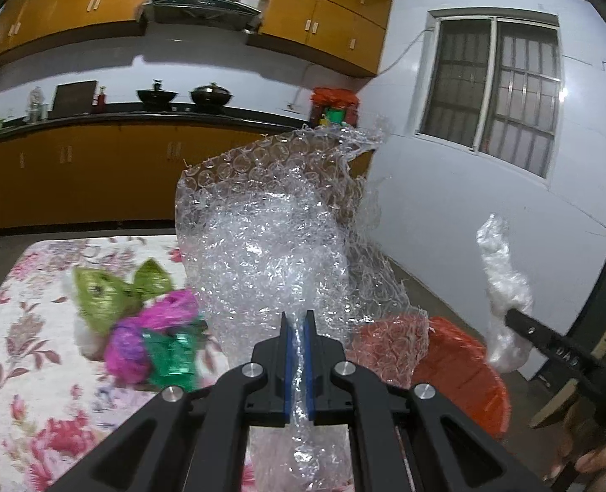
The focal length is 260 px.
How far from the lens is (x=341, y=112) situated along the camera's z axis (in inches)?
81.94

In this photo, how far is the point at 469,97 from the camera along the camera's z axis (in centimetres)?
138.0

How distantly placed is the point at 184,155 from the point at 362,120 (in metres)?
1.594

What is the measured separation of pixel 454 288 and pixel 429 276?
0.216 metres

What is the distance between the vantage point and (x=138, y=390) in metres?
0.196

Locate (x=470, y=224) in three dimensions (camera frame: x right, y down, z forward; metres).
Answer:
(1.029, -0.142, 1.345)

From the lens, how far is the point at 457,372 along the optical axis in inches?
15.08

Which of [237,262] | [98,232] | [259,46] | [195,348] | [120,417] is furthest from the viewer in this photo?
[259,46]

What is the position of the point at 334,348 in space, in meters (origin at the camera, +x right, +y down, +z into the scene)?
(0.012, 0.037, 0.088)

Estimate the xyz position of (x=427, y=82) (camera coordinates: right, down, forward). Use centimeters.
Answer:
(98.5, -130.2, 156.2)

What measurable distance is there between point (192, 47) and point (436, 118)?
2026mm

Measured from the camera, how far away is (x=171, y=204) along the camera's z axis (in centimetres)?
152.8

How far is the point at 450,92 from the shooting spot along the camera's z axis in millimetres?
1515

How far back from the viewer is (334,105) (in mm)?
2045

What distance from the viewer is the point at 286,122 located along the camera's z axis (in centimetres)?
212.6

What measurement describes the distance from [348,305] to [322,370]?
61 mm

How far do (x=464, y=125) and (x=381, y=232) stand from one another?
1.112 meters

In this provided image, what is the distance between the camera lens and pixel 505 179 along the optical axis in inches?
43.69

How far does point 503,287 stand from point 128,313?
397 mm

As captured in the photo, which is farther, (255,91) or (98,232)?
(255,91)

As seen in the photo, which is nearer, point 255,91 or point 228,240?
point 228,240

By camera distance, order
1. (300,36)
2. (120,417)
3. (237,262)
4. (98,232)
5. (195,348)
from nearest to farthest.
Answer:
1. (237,262)
2. (120,417)
3. (195,348)
4. (98,232)
5. (300,36)

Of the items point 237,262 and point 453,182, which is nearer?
point 237,262
